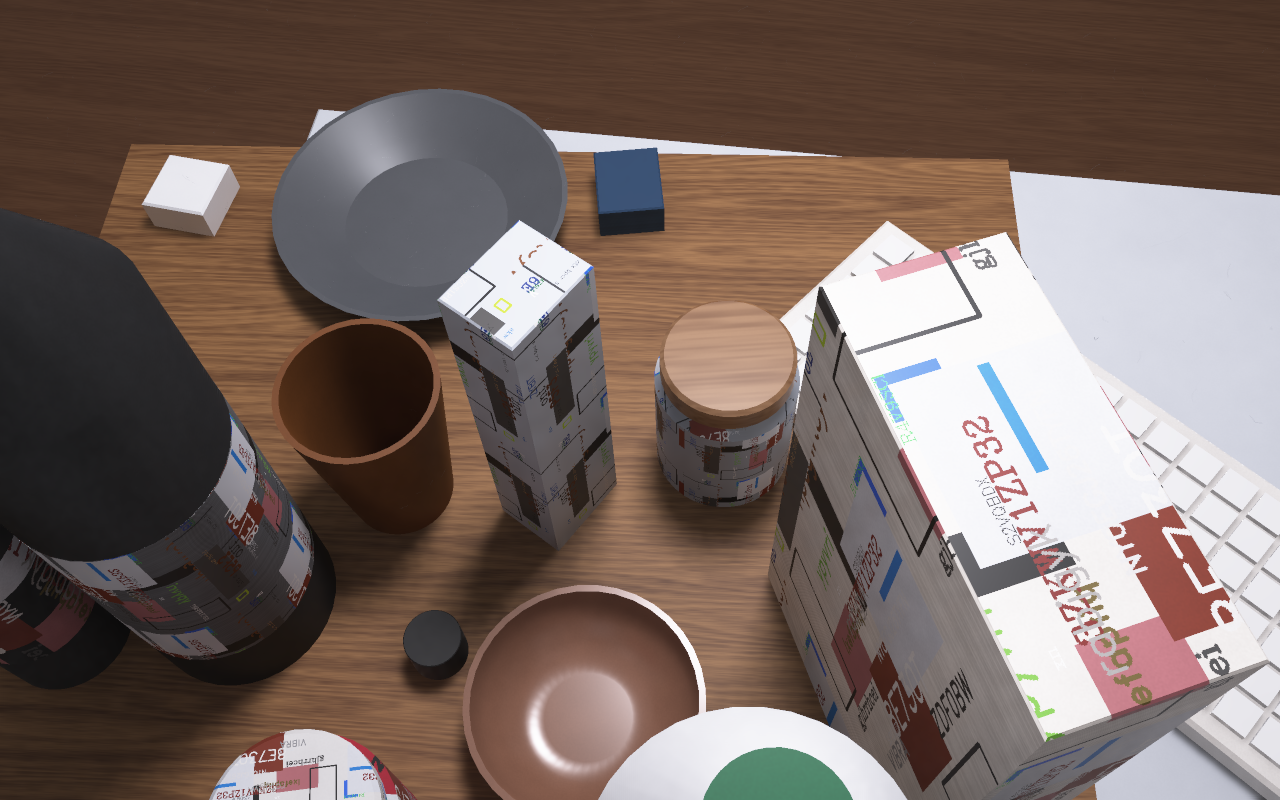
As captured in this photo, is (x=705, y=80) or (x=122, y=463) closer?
(x=122, y=463)

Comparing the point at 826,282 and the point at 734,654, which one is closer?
the point at 734,654

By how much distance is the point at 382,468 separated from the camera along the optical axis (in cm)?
50.6

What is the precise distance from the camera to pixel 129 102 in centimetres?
158.3

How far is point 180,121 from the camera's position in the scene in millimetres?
1563

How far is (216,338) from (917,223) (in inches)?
15.76

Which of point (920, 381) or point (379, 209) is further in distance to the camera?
point (379, 209)

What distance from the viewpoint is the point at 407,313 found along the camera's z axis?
627mm

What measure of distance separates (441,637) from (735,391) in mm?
176

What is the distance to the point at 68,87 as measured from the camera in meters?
1.600

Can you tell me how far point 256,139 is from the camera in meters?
1.543

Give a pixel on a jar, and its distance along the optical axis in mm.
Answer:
(725, 402), 509 mm

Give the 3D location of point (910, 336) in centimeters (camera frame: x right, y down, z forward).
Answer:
(8.1, -1.9, 35.0)

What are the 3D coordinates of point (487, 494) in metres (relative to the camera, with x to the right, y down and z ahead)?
(-0.078, 0.048, 0.597)

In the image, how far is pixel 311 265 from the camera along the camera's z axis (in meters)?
0.650

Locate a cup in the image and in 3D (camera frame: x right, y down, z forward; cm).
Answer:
(366, 413), at (-13.5, 0.7, 58.0)

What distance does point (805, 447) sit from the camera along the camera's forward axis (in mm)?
432

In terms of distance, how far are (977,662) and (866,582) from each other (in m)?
0.086

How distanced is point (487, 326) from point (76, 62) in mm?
1470
